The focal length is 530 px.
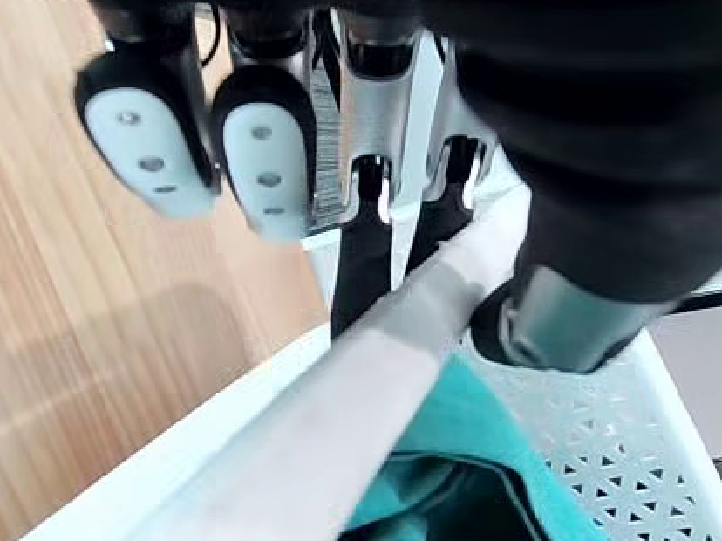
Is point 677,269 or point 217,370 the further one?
point 217,370

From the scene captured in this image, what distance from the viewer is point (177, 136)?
0.097 metres

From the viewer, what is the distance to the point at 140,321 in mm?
249

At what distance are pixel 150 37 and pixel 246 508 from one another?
0.074 m

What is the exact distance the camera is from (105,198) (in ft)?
0.806

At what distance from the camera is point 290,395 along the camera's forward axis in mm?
85

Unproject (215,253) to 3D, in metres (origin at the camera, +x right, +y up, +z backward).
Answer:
(-0.087, 0.010, -0.307)

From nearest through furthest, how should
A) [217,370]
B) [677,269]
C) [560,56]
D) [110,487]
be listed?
[560,56], [677,269], [110,487], [217,370]

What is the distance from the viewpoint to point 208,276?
298mm

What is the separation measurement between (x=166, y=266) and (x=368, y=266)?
0.167m

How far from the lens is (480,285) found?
0.124 m

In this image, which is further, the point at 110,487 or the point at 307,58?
the point at 110,487

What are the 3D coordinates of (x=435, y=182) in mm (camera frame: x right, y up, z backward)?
(20, 24, -145)

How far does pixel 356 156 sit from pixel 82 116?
0.069 meters

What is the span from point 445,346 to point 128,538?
0.070 metres

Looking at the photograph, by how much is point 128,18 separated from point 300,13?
2.7cm

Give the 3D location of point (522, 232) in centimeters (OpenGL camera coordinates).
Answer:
(4.4, 1.0, -14.5)

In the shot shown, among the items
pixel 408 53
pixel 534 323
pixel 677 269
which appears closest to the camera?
pixel 677 269

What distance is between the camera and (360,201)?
0.140 meters

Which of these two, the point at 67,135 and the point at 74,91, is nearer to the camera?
the point at 74,91

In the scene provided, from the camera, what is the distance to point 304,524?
0.224 ft

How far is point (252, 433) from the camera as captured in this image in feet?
0.249

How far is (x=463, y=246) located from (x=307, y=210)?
40mm
